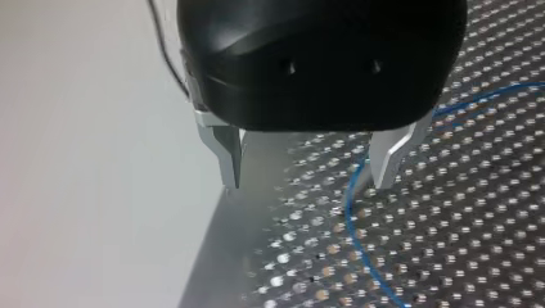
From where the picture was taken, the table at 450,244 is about 348 millimeters away.
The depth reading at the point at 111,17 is 429 millimeters.
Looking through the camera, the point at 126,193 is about 354 millimeters away.
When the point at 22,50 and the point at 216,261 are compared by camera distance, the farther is the point at 22,50.
